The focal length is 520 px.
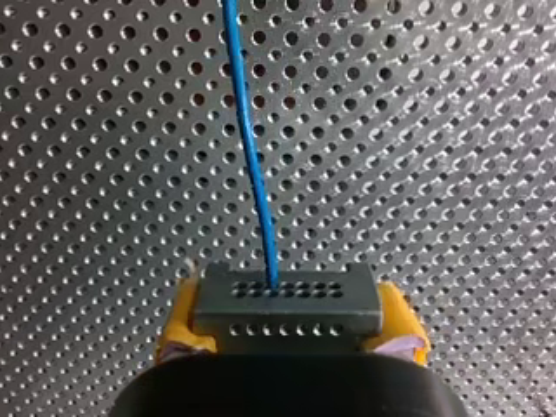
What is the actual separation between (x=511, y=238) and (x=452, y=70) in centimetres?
14.2

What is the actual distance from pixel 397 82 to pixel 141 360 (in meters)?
0.314

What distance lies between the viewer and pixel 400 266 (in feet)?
1.349

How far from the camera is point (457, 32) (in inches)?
12.79

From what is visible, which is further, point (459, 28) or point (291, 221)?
point (291, 221)

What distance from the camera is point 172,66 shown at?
0.336m

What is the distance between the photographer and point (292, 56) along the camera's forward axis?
1.090 ft

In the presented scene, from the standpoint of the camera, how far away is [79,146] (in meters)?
0.362

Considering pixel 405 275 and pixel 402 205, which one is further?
pixel 405 275

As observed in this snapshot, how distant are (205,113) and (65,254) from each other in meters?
0.162

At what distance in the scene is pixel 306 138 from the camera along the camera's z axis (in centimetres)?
35.8

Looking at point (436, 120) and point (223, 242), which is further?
point (223, 242)

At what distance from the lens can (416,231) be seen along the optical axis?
39.3 cm

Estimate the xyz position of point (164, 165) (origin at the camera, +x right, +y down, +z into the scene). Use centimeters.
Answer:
(-8.0, -3.0, 36.9)

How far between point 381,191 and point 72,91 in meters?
0.222

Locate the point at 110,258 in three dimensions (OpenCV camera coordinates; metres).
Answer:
(-0.130, 0.039, 0.406)

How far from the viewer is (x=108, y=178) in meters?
0.373

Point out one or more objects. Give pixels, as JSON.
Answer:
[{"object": "blue cable", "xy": [254, 164]}, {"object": "grey perforated connector", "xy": [287, 304]}]
